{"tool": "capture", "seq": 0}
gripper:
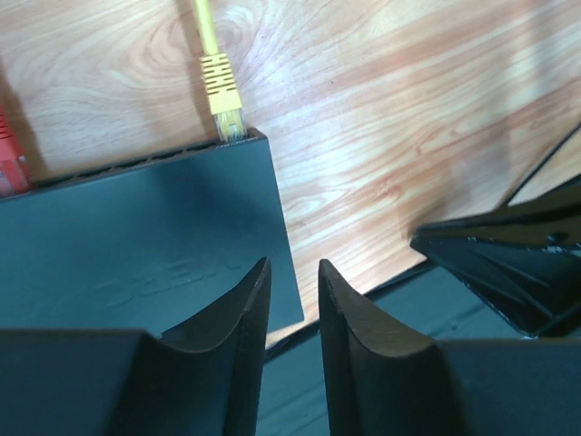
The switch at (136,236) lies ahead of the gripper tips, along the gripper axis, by 0.7 centimeters.
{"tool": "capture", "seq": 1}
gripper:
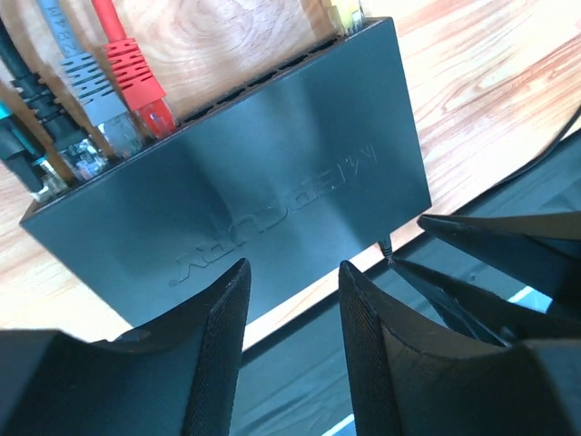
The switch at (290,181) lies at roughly 15.4 centimeters from the camera.
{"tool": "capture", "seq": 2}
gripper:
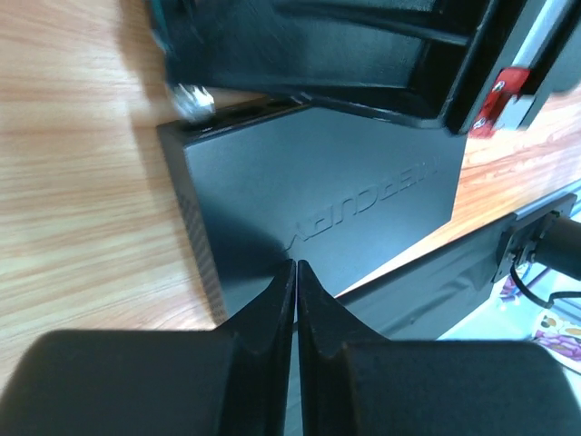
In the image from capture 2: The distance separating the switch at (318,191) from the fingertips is 3.4 centimeters.
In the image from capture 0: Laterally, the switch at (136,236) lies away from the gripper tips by 6.4 centimeters left.
